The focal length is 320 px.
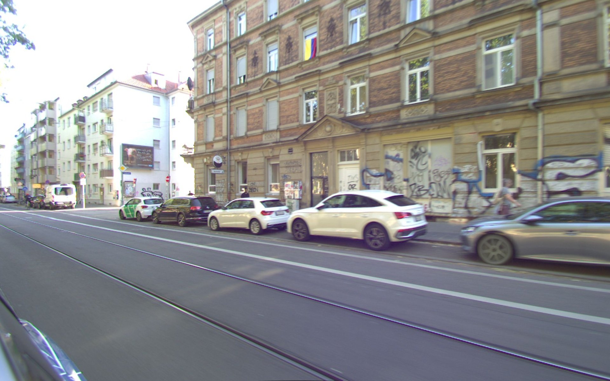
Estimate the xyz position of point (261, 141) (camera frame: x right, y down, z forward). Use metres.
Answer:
(-2.59, -3.12, 21.11)

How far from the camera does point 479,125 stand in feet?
41.7

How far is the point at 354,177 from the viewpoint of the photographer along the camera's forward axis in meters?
16.8

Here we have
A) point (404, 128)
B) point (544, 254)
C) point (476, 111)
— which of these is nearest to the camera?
point (544, 254)

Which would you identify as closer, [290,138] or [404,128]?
[404,128]

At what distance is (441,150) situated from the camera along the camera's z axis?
14.0 m

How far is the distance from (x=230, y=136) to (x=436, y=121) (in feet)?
48.0

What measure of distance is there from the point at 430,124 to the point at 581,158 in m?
5.31

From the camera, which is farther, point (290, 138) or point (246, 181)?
point (246, 181)

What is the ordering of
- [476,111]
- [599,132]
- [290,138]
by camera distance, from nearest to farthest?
[599,132]
[476,111]
[290,138]

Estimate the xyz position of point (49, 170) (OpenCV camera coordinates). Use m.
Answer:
(-47.03, -3.38, 59.53)

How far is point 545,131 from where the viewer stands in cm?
1135

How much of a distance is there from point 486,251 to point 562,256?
1294 millimetres

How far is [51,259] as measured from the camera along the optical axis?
7.52 meters

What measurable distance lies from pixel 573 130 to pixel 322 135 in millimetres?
10669

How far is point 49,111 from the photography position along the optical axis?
59716 millimetres

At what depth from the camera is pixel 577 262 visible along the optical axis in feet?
20.2

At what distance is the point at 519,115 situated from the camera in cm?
1188

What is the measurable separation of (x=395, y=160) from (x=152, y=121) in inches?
1376

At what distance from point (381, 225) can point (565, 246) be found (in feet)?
12.5

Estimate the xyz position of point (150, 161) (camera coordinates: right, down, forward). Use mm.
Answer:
(-18623, -3339, 39484)

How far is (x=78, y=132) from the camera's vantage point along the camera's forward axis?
47.1 m

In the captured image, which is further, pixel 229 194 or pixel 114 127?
pixel 114 127
